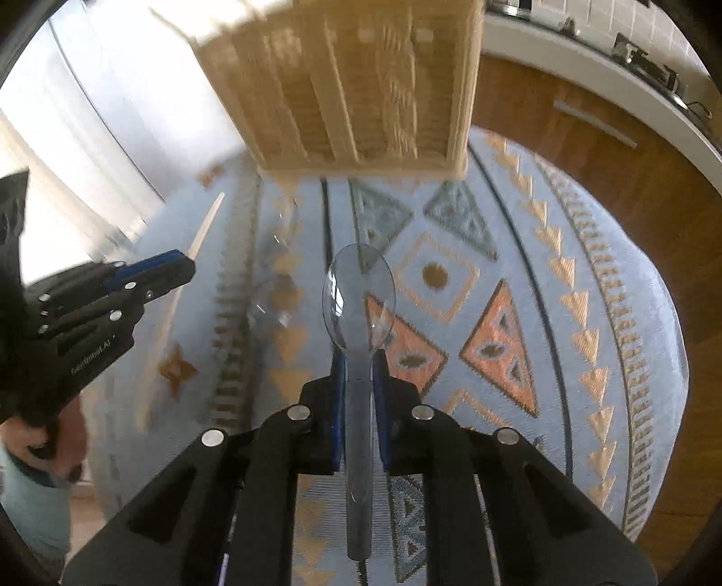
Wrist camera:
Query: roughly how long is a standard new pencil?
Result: a standard new pencil is about 19 centimetres long.
Query: The patterned tablecloth at [518, 280] or the basket at [361, 85]: which one is nearer the camera?
Result: basket
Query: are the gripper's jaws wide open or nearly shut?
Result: nearly shut
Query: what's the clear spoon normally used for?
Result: it's used for scooping up and eating food.
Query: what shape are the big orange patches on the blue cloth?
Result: triangles
Query: Less than 0.4 metres between the lens and the point at [336, 104]? Write 1 for yes and 0 for no.
Result: 1
